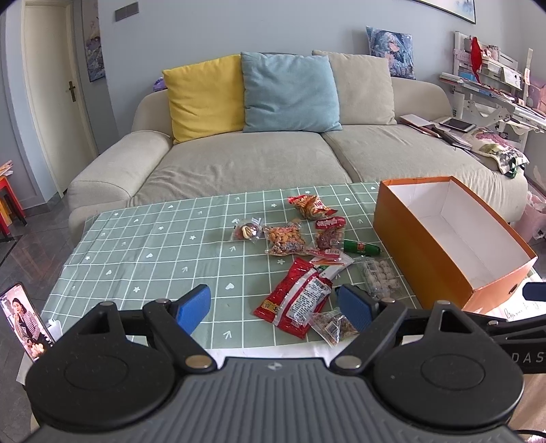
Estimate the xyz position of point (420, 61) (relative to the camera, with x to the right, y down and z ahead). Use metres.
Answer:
(0.983, -1.108, 1.206)

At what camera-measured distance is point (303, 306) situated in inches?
14.17

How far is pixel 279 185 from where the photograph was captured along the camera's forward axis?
0.736 m

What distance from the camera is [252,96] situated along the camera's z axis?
1.045 metres

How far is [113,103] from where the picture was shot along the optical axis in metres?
1.266

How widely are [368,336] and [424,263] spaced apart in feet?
1.159

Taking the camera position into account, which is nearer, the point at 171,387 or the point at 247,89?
the point at 171,387

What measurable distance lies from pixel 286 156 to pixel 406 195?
0.463 meters

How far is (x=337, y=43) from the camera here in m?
1.172

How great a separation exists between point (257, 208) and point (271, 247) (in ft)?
0.493

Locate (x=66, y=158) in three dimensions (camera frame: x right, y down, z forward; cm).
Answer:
(-207.0, -69.7, 185.6)

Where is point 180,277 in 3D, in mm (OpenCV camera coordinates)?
(-175, 93, 454)

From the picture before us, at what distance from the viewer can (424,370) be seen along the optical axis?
51 millimetres

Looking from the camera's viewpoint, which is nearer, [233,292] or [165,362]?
[165,362]

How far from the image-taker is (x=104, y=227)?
23.92 inches

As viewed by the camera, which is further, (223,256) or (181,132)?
(181,132)

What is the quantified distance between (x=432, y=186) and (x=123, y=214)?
0.817m

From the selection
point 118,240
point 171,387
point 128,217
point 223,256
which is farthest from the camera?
point 128,217

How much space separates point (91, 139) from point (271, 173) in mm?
2632

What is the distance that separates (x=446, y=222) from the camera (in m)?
0.519

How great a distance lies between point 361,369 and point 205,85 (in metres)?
1.252

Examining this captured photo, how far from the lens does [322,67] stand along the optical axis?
1016mm

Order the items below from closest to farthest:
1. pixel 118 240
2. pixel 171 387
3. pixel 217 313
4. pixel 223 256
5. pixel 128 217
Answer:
pixel 171 387 → pixel 217 313 → pixel 223 256 → pixel 118 240 → pixel 128 217
